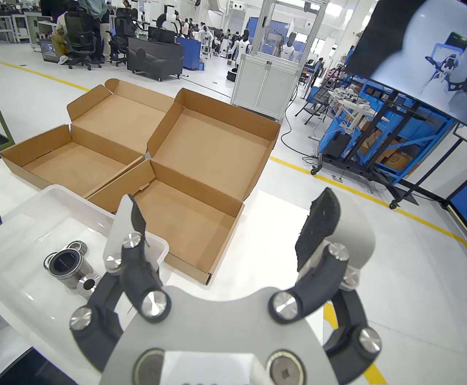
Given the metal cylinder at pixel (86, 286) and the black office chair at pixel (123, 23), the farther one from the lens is the black office chair.
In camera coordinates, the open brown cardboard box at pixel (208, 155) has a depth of 0.51 metres.
